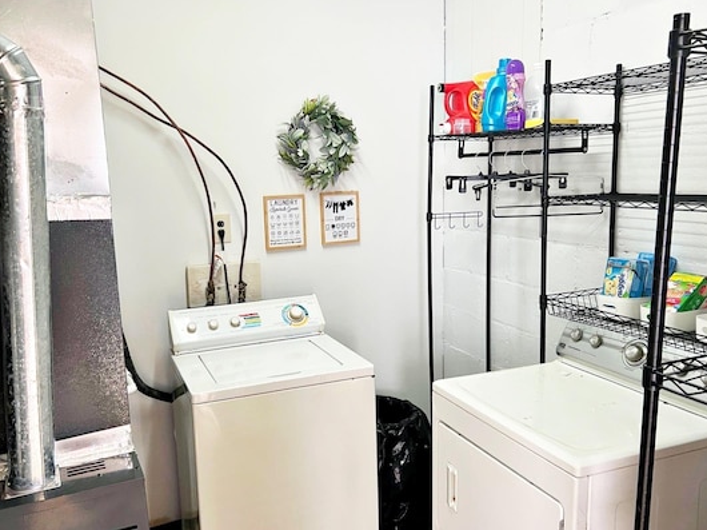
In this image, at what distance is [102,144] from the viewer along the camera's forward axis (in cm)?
148

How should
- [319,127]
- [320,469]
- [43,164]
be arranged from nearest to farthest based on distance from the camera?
1. [43,164]
2. [320,469]
3. [319,127]

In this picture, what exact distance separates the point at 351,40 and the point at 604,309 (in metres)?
1.53

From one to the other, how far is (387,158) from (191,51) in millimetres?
916

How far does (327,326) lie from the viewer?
2763 mm

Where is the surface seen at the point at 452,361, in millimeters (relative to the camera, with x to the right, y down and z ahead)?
(453, 438, 2919)

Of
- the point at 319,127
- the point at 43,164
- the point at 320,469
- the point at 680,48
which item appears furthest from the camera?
the point at 319,127

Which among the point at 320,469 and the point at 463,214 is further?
the point at 463,214

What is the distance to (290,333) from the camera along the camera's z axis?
96.2 inches

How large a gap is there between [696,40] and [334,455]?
152 cm

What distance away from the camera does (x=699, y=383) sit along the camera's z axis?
1.54 meters

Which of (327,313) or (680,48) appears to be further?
(327,313)

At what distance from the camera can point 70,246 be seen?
1451 mm

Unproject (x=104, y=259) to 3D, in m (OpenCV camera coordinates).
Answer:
(-0.58, -0.01, 1.48)

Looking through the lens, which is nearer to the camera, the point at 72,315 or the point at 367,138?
the point at 72,315

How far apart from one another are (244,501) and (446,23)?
2.09m

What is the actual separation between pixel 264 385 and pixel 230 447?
0.22 m

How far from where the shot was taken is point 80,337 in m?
1.47

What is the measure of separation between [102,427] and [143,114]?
128 cm

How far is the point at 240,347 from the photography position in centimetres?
235

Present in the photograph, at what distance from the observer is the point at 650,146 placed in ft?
6.19

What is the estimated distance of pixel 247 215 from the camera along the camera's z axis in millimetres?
2558

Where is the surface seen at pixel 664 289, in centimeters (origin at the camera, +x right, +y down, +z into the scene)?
(57, 4, 119)
